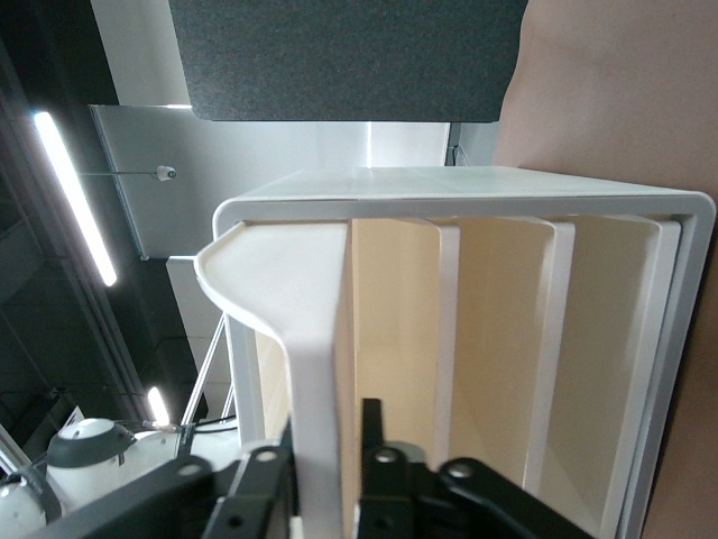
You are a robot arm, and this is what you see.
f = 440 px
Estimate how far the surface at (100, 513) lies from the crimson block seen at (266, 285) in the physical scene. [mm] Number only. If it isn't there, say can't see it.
can't see it

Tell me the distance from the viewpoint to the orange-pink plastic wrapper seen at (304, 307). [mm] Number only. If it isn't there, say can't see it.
can't see it

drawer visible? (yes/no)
yes

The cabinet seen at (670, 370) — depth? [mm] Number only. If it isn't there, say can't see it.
282

